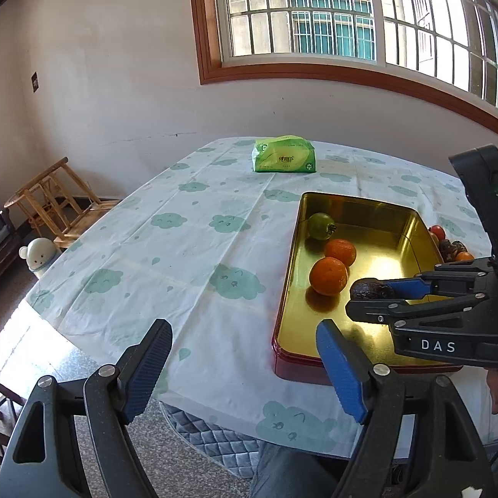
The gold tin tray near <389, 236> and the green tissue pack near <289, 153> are 27.2 centimetres apart.
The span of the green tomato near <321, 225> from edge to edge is 3.6 centimetres.
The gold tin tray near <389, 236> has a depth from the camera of 30.2 centimetres.
